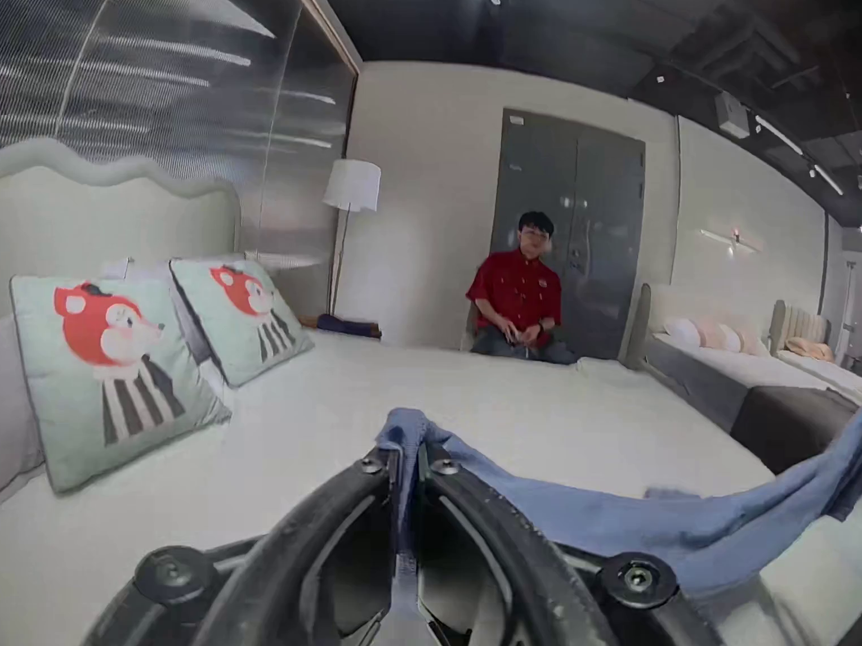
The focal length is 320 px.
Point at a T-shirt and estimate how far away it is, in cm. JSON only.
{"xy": [517, 286], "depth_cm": 166.6}
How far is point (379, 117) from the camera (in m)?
2.60
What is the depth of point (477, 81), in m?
2.41
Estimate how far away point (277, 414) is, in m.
0.67
